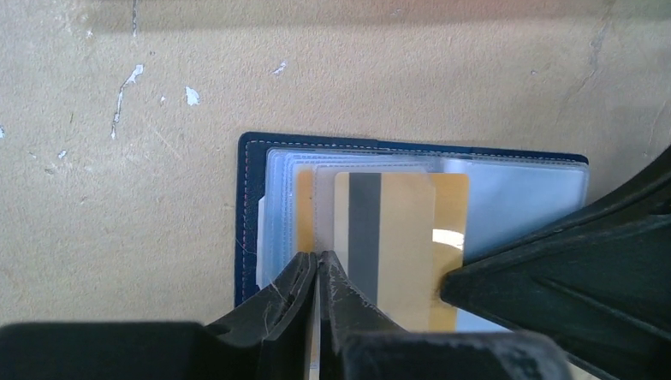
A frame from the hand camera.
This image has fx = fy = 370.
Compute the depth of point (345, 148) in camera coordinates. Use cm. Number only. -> 16
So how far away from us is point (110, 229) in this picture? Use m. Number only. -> 0.15
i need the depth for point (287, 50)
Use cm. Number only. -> 15
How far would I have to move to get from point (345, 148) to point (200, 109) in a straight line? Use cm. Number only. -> 6
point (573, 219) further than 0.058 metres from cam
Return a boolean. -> true
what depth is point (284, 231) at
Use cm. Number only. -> 15
